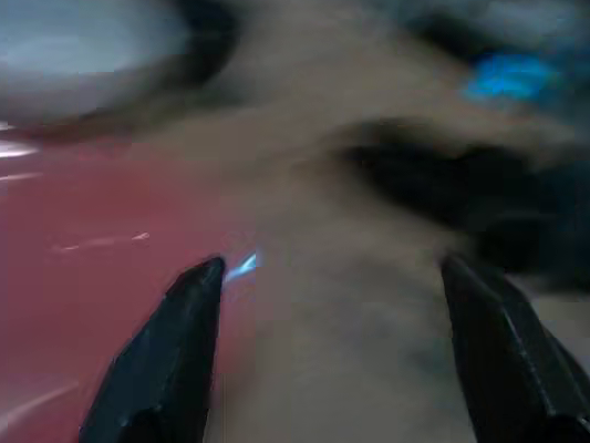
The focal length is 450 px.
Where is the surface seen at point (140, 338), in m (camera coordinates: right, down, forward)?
(-0.026, 0.020, 0.077)

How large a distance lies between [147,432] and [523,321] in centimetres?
6.2

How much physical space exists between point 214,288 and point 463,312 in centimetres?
5.1

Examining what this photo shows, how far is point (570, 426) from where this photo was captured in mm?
62

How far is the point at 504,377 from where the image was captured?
0.242 feet

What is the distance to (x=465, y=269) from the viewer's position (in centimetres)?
9.5

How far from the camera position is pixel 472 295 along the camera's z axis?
0.087 metres

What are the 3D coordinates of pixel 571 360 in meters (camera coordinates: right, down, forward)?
(0.044, 0.022, 0.072)

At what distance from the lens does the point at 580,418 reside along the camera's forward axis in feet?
0.203

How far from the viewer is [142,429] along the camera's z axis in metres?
0.063

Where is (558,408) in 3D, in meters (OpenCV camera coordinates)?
(0.037, 0.026, 0.063)

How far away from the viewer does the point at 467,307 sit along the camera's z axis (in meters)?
0.089

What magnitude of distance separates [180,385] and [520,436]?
0.173 feet

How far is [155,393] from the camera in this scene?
0.210 ft

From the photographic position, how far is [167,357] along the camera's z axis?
2.78 inches
